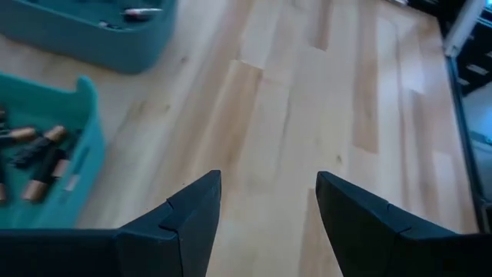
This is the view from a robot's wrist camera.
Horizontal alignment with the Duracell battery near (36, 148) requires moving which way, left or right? It's left for the Duracell battery near (36, 148).
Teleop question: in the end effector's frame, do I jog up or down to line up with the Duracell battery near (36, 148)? It's down in the gripper's frame.
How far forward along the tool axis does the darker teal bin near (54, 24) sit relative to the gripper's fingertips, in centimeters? 15.1 cm in the pointing direction.
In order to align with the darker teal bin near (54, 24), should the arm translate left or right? The answer is left.
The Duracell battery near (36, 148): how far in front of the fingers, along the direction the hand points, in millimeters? About 109 mm.
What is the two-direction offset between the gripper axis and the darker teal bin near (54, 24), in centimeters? Go 18.8 cm to the left and 7.9 cm up.
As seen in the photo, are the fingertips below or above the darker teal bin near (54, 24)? The fingertips appear below the darker teal bin near (54, 24) in the photo.
